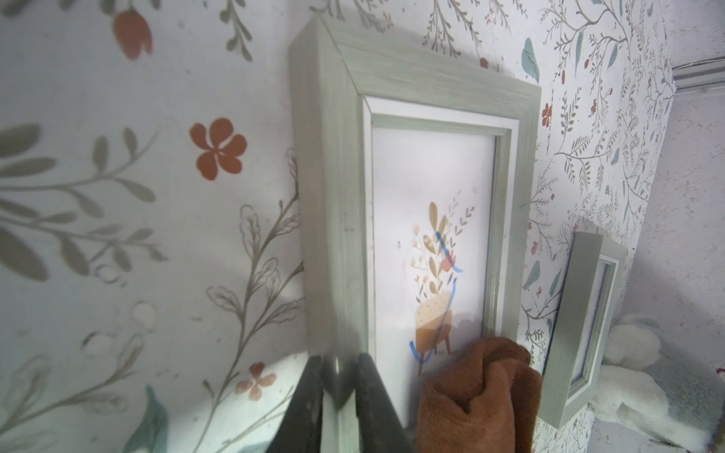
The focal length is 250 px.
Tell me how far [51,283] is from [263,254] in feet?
0.171

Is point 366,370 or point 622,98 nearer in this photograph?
point 366,370

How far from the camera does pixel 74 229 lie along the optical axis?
6.4 centimetres

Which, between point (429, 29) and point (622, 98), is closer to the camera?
point (429, 29)

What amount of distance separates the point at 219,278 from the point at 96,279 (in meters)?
0.030

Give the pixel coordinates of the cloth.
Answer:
[478, 404]

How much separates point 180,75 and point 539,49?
8.75 inches

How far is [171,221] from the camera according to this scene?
0.075 m

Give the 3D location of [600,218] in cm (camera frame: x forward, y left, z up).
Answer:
(30.5, -30.8, 0.6)

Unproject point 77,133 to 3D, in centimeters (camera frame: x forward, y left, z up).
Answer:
(6.3, 6.7, 2.1)

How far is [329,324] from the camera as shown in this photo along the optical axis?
0.090 meters

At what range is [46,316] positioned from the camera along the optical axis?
0.064m

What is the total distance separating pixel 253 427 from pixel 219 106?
103mm

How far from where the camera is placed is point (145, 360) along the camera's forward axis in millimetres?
76

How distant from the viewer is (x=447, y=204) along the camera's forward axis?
0.433 feet

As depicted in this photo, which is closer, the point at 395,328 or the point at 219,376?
the point at 219,376

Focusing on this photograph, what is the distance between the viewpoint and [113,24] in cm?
6.5

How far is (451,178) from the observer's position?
5.16 inches
